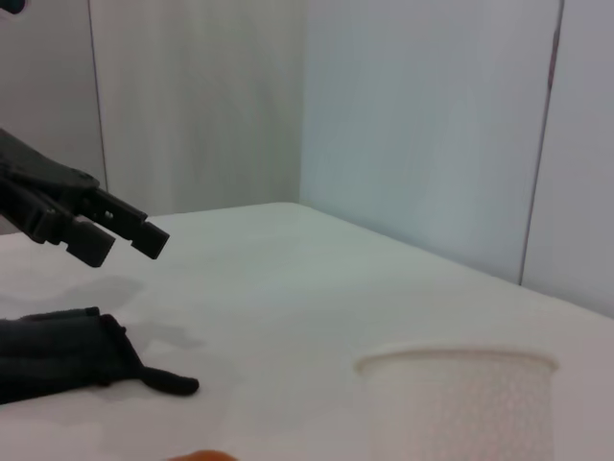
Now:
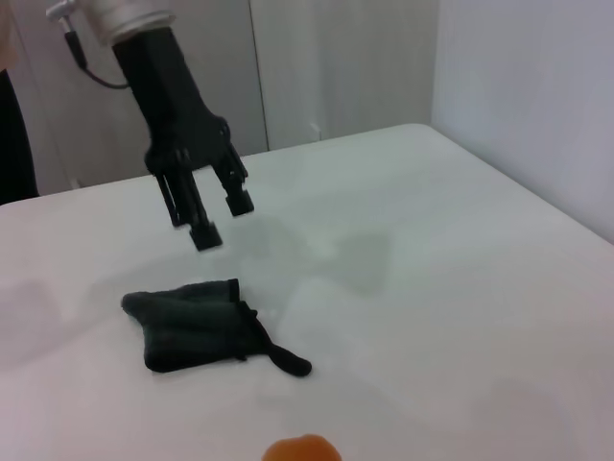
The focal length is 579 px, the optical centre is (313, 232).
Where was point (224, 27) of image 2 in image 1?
[71, 148]
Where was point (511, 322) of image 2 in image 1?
[414, 334]
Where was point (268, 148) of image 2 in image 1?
hidden
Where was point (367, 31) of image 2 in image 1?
[226, 140]
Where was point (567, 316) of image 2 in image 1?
[467, 327]
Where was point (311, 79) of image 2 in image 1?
[166, 196]
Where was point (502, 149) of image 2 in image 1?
[372, 210]
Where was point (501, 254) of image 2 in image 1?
[389, 285]
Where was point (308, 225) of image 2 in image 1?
[179, 271]
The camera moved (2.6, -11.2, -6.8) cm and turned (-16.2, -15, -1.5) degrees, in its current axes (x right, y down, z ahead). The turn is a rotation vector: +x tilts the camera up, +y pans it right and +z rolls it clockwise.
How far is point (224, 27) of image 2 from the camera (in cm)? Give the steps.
Match in image 1: (71, 148)
Lens distortion: small
Without the rotation = (71, 148) rotated by (16.2, 15, 1.5) degrees = (228, -24)
Shift in y = -24 − 27 = -51 px
Pixels from centre = -24 − 232 = -256 px
Depth = (focal length × move down − pixels from centre × move ahead) / shift = (579 × (-11.2) − (-256) × (-6.8)) / (-51) = (-6484.8 − 1740.8) / (-51) = -8225.6 / (-51) = 161.3 cm
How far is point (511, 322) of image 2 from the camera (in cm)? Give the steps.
Match in image 1: (414, 334)
Lens distortion: small
Without the rotation = (414, 334) rotated by (16.2, 15, 1.5) degrees = (580, 175)
Shift in y = 175 − 322 = -147 px
Pixels from centre = 175 − 232 = -57 px
Depth = (focal length × move down − pixels from centre × move ahead) / shift = (579 × (-11.2) − (-57) × (-6.8)) / (-147) = (-6484.8 − 387.6) / (-147) = -6872.4 / (-147) = 46.8 cm
